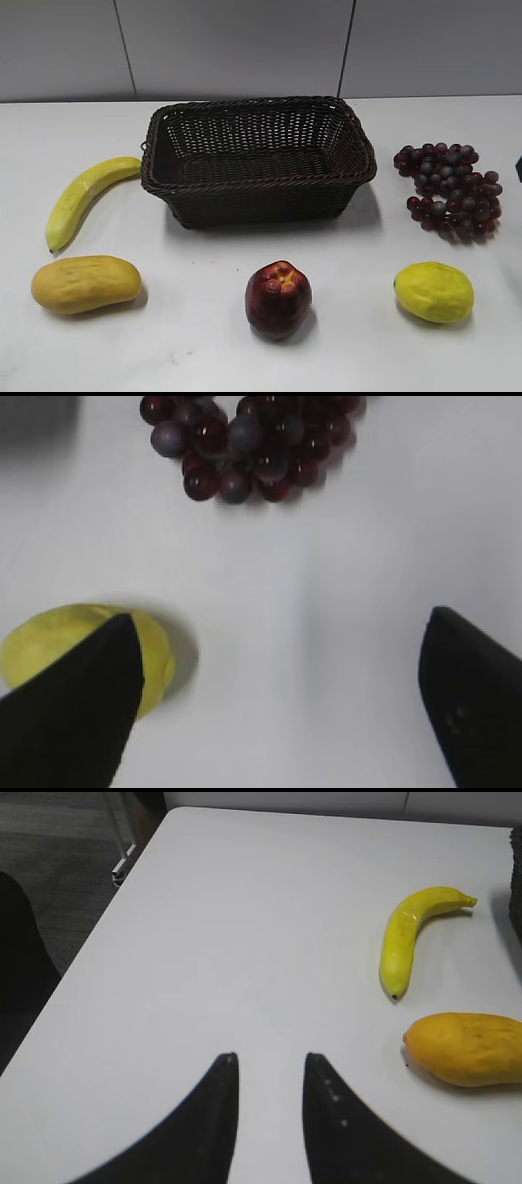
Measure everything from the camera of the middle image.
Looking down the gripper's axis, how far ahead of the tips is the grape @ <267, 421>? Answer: 6 in.
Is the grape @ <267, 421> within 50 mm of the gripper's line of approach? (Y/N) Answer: Y.
